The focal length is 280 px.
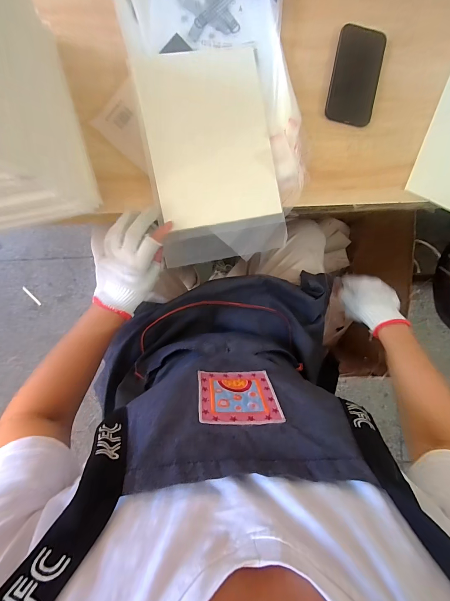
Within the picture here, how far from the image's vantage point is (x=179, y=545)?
0.533 feet

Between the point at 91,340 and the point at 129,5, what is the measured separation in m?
0.485

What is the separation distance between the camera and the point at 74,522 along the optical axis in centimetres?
17.1

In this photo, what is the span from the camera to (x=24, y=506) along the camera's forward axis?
0.616 ft

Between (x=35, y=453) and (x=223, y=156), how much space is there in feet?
1.429

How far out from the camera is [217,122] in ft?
1.430

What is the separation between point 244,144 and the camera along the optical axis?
437 mm

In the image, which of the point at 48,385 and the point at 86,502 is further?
the point at 48,385

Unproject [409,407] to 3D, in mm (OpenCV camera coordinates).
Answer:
(271, 157, 411)

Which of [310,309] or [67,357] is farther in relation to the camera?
[310,309]

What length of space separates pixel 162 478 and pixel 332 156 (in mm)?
499

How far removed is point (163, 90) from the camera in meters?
0.421

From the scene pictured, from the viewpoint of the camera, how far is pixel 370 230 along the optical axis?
1040 millimetres

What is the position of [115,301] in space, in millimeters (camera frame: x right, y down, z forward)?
(-164, 1, 421)

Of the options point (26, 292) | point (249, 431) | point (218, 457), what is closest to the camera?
point (218, 457)

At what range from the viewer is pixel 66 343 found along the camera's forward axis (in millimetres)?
376

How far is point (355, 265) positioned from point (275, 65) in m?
0.875

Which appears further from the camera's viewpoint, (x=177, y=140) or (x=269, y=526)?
(x=177, y=140)

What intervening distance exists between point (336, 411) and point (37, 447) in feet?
0.919

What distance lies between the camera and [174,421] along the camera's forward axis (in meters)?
0.251

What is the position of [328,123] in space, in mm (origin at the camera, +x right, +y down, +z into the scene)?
(168, -287, 454)

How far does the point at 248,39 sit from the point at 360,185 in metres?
0.284

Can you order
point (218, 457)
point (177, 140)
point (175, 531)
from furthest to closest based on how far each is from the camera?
point (177, 140), point (218, 457), point (175, 531)
